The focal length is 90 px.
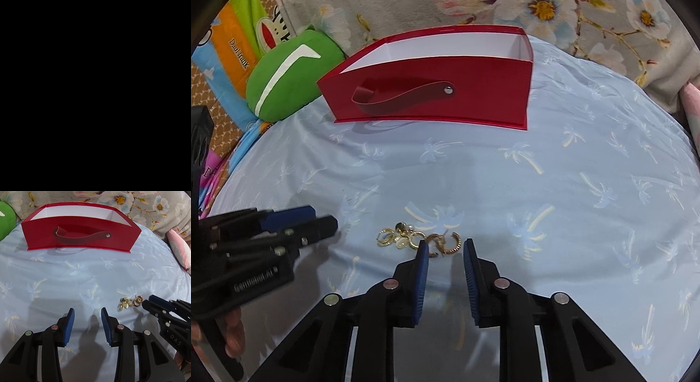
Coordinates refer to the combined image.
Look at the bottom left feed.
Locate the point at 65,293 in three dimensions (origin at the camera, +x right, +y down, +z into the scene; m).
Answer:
(-0.051, 0.013, 0.150)

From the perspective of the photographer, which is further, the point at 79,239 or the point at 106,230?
the point at 106,230

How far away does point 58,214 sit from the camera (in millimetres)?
293

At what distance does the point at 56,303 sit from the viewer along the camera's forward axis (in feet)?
0.45

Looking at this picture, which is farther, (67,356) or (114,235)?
(114,235)

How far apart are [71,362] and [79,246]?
0.860 feet

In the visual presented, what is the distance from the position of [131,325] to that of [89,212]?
0.46 metres

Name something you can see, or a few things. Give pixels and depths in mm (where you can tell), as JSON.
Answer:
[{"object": "pink pillow", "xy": [181, 252]}, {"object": "floral blanket", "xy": [146, 202]}, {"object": "open red box", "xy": [81, 235], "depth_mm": 200}]

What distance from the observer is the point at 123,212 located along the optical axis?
41.6cm

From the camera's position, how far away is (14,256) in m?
0.17

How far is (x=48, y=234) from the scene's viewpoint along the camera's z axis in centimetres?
17.5

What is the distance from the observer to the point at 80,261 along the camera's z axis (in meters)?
0.20

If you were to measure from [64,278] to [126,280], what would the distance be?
0.14 metres

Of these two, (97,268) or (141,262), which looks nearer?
(97,268)

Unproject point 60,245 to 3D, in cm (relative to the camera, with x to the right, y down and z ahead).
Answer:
(-9.3, -11.3, 21.6)

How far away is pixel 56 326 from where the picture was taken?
7.5cm

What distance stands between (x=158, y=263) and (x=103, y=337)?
13.92 inches

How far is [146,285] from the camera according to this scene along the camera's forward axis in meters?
0.21
